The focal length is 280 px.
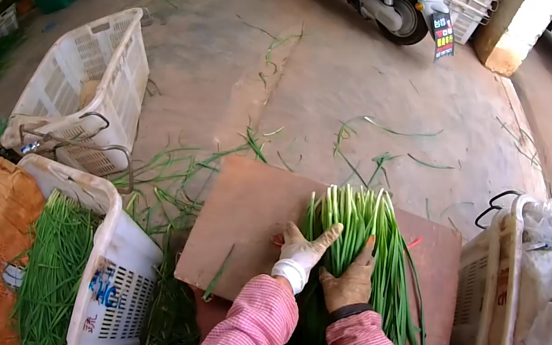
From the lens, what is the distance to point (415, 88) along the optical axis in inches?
50.35

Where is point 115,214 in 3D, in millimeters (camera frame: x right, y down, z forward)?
(-307, 69, 463)

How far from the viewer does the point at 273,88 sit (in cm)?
120.2

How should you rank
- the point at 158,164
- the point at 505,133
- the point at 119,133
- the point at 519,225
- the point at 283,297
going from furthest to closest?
the point at 505,133 > the point at 158,164 > the point at 119,133 > the point at 519,225 > the point at 283,297

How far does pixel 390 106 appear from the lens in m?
1.180

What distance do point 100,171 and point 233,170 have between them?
0.625m

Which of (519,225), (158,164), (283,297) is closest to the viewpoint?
(283,297)

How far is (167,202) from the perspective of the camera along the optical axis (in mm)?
878

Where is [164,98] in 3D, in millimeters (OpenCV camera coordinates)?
(-490, -330, 1126)

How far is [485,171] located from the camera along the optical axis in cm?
104.1

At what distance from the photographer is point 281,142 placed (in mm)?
1042

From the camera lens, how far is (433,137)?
1.116 metres

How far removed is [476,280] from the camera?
0.530m

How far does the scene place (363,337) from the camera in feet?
1.061

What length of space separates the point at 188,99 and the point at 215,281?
83.8cm

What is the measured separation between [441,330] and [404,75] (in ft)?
4.261

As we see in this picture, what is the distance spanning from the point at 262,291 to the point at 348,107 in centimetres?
98.1

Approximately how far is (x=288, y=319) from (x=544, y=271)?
49.2 cm

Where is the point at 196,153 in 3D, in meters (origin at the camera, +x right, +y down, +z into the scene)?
(-0.288, -0.073, 0.987)

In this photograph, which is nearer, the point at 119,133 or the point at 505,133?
the point at 119,133

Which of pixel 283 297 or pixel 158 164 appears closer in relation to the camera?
pixel 283 297

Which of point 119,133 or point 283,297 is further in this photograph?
point 119,133

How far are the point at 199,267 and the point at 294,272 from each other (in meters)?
0.222
